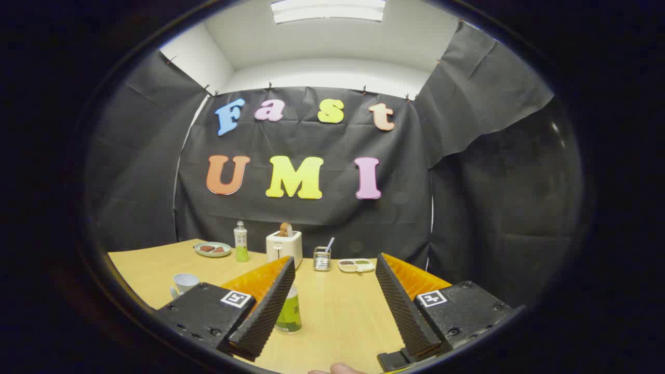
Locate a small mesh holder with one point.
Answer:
[322, 258]

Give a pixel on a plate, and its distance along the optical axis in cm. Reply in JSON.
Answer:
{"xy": [212, 249], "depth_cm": 59.9}

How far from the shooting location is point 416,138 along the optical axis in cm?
101.9

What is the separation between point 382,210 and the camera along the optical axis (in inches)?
37.19

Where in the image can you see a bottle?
(290, 311)

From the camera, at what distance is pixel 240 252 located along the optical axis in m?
0.585

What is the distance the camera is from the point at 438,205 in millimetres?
878

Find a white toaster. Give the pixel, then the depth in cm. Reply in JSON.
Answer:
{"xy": [283, 246], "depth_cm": 58.4}

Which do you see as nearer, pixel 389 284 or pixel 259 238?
pixel 389 284

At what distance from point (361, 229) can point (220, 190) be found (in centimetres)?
91.2

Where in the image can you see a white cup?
(184, 283)

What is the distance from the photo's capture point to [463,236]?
0.636 meters

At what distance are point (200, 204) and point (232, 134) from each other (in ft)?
1.927

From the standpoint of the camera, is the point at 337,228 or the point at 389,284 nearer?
the point at 389,284

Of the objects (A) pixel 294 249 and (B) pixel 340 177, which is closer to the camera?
(A) pixel 294 249

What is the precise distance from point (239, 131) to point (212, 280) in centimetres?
103.4

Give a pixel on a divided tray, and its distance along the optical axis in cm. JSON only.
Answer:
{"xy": [356, 265], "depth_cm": 65.8}

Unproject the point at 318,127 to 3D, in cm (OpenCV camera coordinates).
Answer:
(-12.3, -46.4, 100.7)

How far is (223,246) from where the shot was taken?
0.682 meters

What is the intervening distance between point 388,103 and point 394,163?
23.08 inches

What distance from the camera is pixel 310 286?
46.0 cm

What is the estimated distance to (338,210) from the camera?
0.917 metres

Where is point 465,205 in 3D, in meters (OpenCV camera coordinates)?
(0.647, 0.088, 0.659)
